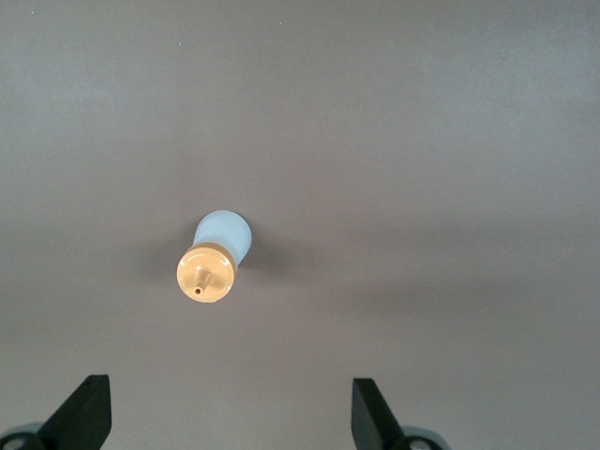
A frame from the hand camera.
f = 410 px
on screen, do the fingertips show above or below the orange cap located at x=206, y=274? Below.
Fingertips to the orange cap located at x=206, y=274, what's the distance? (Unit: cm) Around 21.3 cm.
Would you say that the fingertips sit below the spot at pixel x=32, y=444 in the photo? No.
